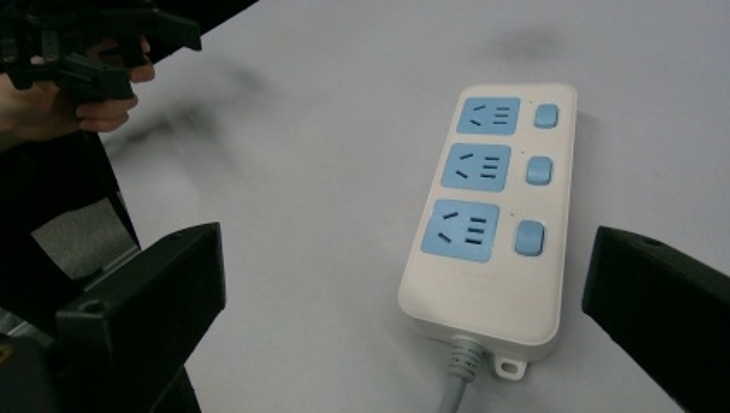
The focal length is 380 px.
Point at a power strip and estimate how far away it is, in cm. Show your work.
Pixel: (479, 293)
Edge pixels: (420, 222), (566, 234)
Size in pixels = sqrt((566 - 420)^2 + (234 - 222)^2) = 146 px
Physical size ≈ 7.0 cm
Distance from the camera = focal length * physical size / size in pixels = 380 * 7.0 / 146 = 18.2 cm
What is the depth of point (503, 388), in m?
0.170
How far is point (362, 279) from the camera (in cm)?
22.5
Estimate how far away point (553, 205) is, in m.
0.183
